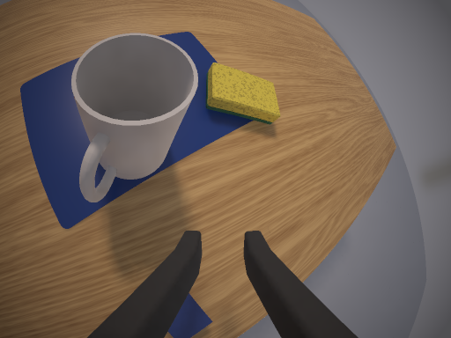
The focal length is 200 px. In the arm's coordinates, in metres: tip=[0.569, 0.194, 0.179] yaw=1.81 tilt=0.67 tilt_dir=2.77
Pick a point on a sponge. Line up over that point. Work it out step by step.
Sponge: pixel (240, 94)
Where the gripper would land if lowered straight down: (184, 240)
Error right in the image: about 0.055 m
Error up in the image: about 0.181 m
Image right, in the arm's axes = (cos(yaw), sin(yaw)) = (cos(1.81), sin(1.81)) = (-0.237, 0.972)
Image up, in the arm's axes = (-sin(yaw), cos(yaw)) = (-0.972, -0.237)
Move = error right * image right + error up * image up = 0.055 * (-0.237, 0.972) + 0.181 * (-0.972, -0.237) = (-0.189, 0.011) m
New position = tip + move = (0.569, 0.194) + (-0.189, 0.011) = (0.380, 0.205) m
Length of the move = sqrt((-0.189)^2 + 0.011^2) = 0.189 m
Already lined up (within 0.02 m)? 0.189 >= 0.02, so no
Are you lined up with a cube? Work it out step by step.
Cube: pixel (188, 319)
Where the gripper would land if lowered straight down: (184, 240)
Error right in the image: about -0.006 m (as if seen from straight overhead; perspective puts the point's pixel right of the landing spot)
Error up in the image: about -0.071 m
Image right, in the arm's axes = (cos(yaw), sin(yaw)) = (cos(1.81), sin(1.81)) = (-0.237, 0.972)
Image up, in the arm's axes = (-sin(yaw), cos(yaw)) = (-0.972, -0.237)
Move = error right * image right + error up * image up = -0.006 * (-0.237, 0.972) + (-0.071) * (-0.972, -0.237) = (0.070, 0.011) m
New position = tip + move = (0.569, 0.194) + (0.070, 0.011) = (0.639, 0.205) m
Length of the move = sqrt(0.070^2 + 0.011^2) = 0.071 m
Lined up (within 0.02 m)? 0.071 >= 0.02, so no
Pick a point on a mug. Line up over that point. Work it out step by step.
Mug: pixel (130, 93)
Where the gripper would land if lowered straight down: (184, 240)
Error right in the image: about -0.075 m
Error up in the image: about 0.135 m
Image right, in the arm's axes = (cos(yaw), sin(yaw)) = (cos(1.81), sin(1.81)) = (-0.237, 0.972)
Image up, in the arm's axes = (-sin(yaw), cos(yaw)) = (-0.972, -0.237)
Move = error right * image right + error up * image up = -0.075 * (-0.237, 0.972) + 0.135 * (-0.972, -0.237) = (-0.113, -0.105) m
New position = tip + move = (0.569, 0.194) + (-0.113, -0.105) = (0.456, 0.089) m
Length of the move = sqrt((-0.113)^2 + (-0.105)^2) = 0.154 m
Already lined up (within 0.02 m)? 0.154 >= 0.02, so no
